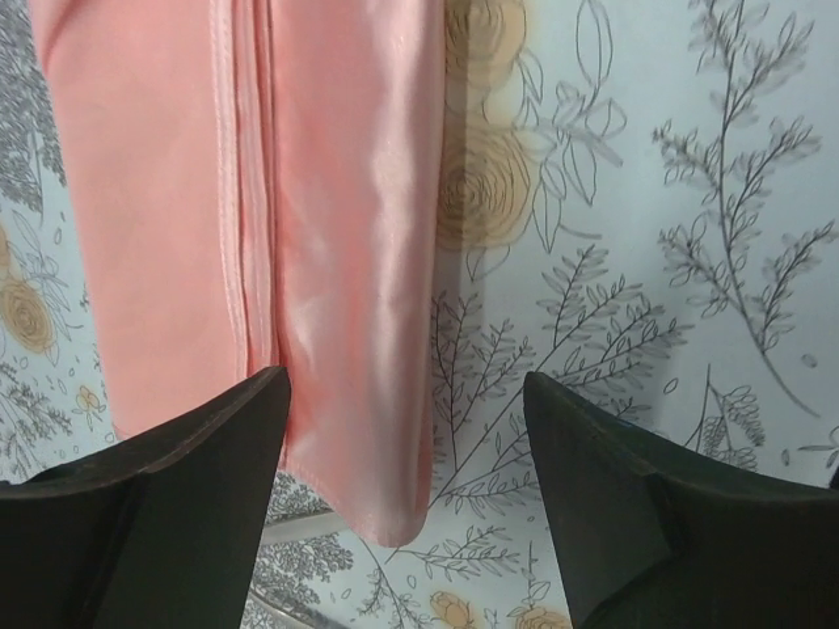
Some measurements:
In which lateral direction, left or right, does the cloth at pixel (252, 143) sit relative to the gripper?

Hmm, left.

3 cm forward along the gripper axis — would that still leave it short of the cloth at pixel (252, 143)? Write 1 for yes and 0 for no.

1

